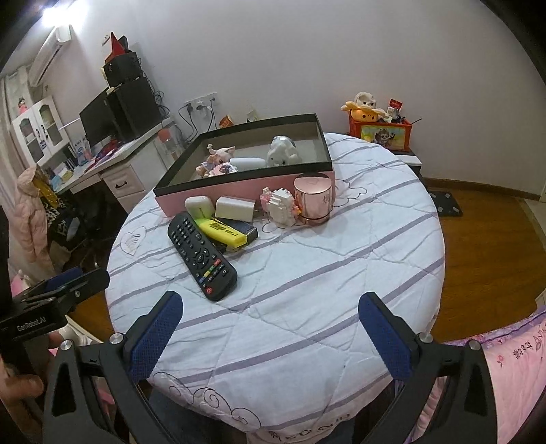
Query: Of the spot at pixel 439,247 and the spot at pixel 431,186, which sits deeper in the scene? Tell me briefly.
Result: The spot at pixel 431,186 is farther.
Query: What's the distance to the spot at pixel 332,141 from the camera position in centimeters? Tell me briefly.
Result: Depth: 40.6 cm.
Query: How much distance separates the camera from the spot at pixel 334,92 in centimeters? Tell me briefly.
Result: The spot at pixel 334,92 sits about 96.4 cm away.
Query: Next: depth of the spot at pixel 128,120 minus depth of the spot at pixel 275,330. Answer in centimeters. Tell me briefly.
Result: 71.1 cm farther.
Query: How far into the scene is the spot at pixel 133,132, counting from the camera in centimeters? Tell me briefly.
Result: 94.7 cm.
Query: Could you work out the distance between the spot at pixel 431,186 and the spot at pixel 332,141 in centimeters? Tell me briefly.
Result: It's about 137.3 cm.
